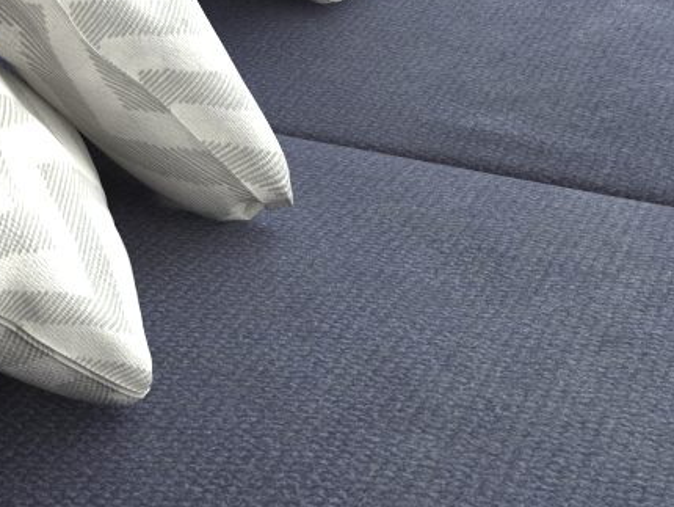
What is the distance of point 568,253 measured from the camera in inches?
44.8

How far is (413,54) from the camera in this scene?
1.49m

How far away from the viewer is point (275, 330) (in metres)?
1.00

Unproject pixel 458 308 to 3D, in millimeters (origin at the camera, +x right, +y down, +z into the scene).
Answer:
(89, 39, 1055)

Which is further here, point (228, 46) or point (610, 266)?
point (228, 46)

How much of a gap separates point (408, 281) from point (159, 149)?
22cm

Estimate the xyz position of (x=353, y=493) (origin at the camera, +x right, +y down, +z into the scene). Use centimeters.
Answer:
(1, 14, 84)

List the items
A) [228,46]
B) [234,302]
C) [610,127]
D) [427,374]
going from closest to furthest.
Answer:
[427,374] < [234,302] < [610,127] < [228,46]

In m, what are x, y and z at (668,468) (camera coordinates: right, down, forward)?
(0.20, 0.13, 0.90)

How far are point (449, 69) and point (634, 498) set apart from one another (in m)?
0.68

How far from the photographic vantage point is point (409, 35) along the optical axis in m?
1.53

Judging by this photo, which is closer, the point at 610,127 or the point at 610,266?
the point at 610,266

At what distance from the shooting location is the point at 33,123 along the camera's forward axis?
0.95 metres

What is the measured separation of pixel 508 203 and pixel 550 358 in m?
0.25

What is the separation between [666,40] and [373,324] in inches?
26.1

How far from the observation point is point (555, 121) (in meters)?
1.36

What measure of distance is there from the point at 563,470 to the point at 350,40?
2.45ft

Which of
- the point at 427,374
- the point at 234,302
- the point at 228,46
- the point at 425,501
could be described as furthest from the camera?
the point at 228,46

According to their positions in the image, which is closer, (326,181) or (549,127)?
(326,181)

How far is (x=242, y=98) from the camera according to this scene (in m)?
1.12

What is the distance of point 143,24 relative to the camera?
1.04 metres

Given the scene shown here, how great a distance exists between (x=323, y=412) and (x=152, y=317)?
166 millimetres

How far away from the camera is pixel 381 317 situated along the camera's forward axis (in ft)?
3.36
